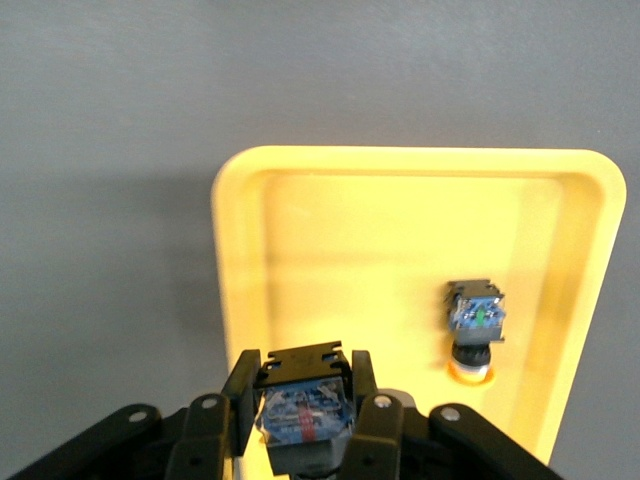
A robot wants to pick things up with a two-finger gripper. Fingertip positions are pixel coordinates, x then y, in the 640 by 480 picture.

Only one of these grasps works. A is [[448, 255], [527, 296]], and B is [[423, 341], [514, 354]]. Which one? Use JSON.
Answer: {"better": "B", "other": "slips"}

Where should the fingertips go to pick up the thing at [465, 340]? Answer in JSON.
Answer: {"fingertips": [[430, 329], [508, 325]]}

